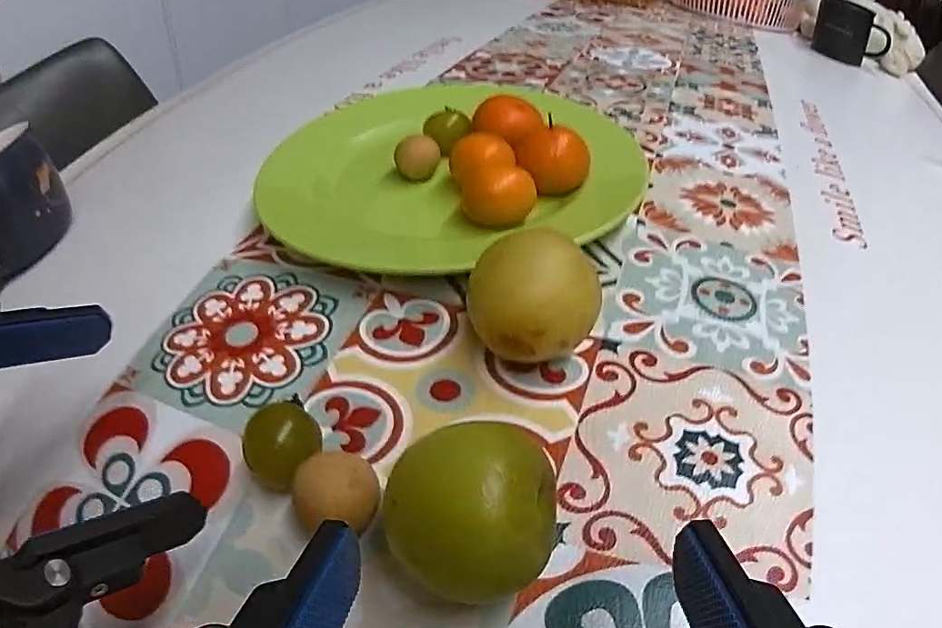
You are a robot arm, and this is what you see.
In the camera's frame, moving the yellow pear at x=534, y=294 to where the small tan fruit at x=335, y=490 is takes 5.9 centimeters left, 6.1 centimeters down and 3.4 centimeters back.
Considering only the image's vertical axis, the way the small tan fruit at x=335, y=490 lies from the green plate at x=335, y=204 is down.
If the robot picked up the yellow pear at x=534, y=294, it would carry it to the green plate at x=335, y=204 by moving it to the left in the frame.
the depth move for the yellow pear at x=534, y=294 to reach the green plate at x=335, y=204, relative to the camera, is farther
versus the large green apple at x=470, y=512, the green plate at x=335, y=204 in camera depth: farther
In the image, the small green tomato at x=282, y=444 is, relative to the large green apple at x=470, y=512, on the left.
